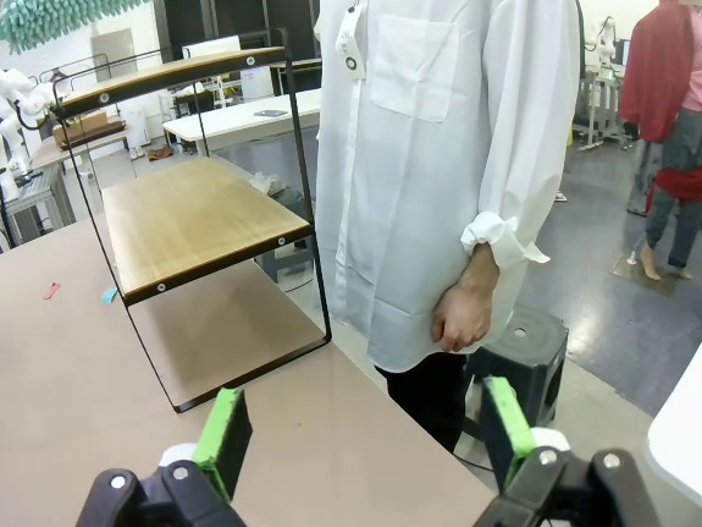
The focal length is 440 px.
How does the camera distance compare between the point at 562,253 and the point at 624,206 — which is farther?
the point at 624,206

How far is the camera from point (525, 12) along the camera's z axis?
41.8cm

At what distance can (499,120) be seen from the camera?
495 mm

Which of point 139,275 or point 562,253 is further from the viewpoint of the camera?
point 562,253

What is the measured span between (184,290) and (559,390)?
4.405 feet

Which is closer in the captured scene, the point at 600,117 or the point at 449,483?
the point at 449,483

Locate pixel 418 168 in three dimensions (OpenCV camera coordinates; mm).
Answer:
(91, -129, 580)

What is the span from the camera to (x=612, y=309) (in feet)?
5.837

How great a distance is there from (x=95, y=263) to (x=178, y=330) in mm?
353

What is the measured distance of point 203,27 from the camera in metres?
5.532

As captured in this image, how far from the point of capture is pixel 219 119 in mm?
1961

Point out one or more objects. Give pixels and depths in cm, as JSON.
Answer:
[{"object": "shelf", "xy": [194, 220], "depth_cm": 49.9}, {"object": "white coat", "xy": [442, 146], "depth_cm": 55.0}]

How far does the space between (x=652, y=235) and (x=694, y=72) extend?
847 millimetres

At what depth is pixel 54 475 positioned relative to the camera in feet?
1.203

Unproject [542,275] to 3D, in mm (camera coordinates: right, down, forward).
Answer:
(968, 60, 2080)

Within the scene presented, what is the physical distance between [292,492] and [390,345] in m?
0.414

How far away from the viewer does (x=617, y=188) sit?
2960 millimetres

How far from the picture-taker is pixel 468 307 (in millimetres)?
616
